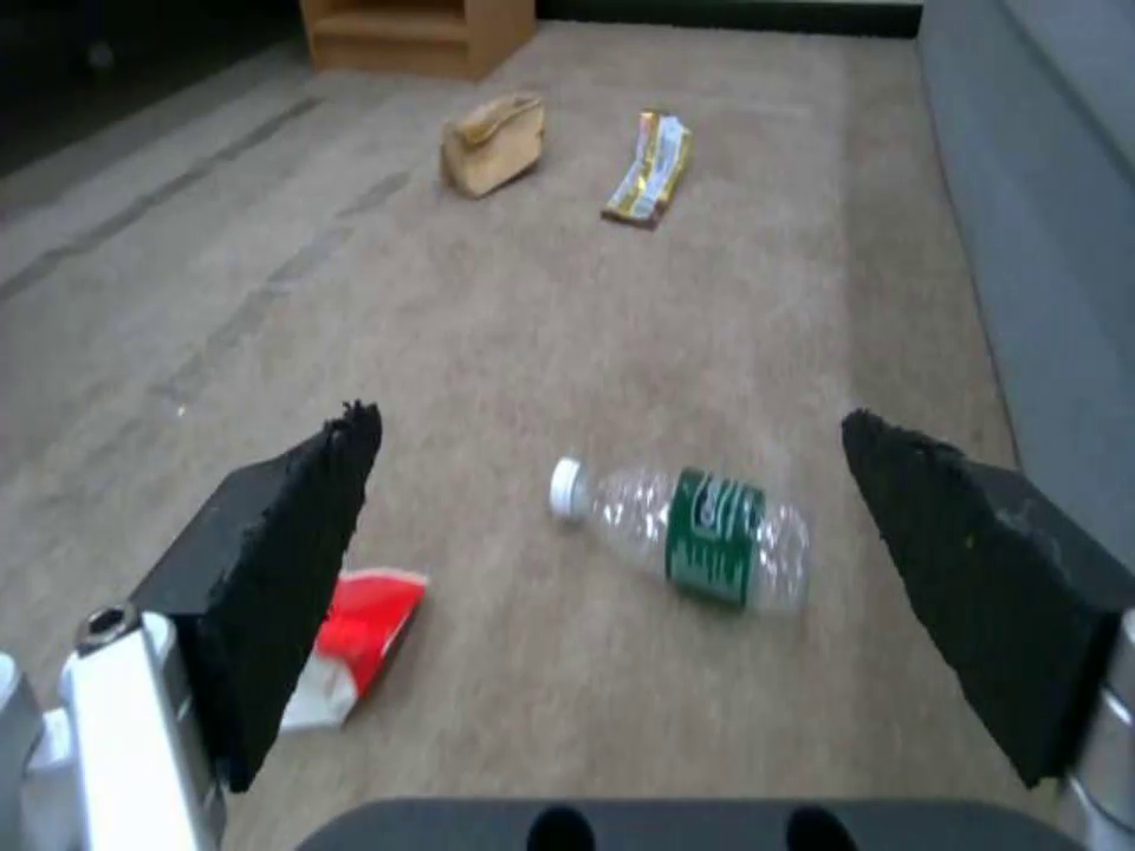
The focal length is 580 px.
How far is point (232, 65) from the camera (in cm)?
131.2
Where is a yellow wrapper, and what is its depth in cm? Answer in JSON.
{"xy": [644, 193], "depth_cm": 78.3}
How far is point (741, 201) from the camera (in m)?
0.777
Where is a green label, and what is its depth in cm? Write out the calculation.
Position in the image: (715, 512)
Endpoints: (667, 527), (753, 544)
Apparent span = √((753 − 667)² + (544 − 527)²) = 88 px
Physical span ≈ 5.4 cm
Distance = focal length × physical span ÷ apparent span = 580 × 5.4 ÷ 88 = 35.6 cm
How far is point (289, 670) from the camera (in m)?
0.087
